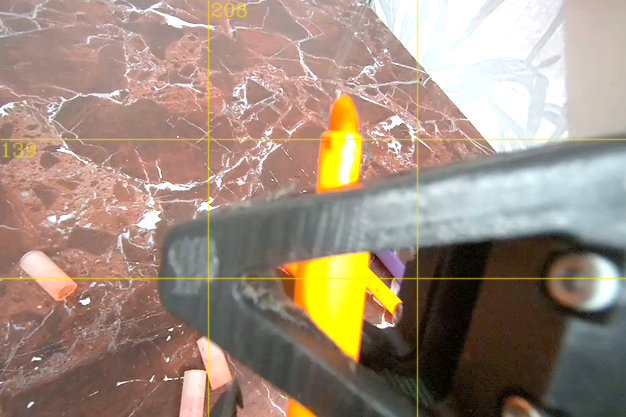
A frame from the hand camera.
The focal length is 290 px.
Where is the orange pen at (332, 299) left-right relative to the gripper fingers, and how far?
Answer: 0.4 in right
